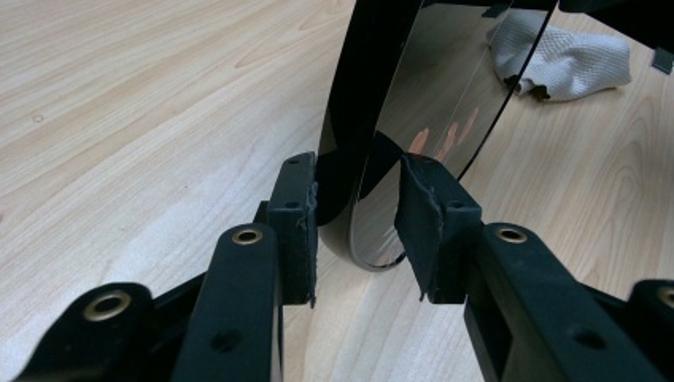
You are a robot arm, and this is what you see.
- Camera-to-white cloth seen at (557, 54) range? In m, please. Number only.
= 0.309
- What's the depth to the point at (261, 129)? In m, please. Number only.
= 0.241
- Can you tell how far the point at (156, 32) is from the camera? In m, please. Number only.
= 0.270
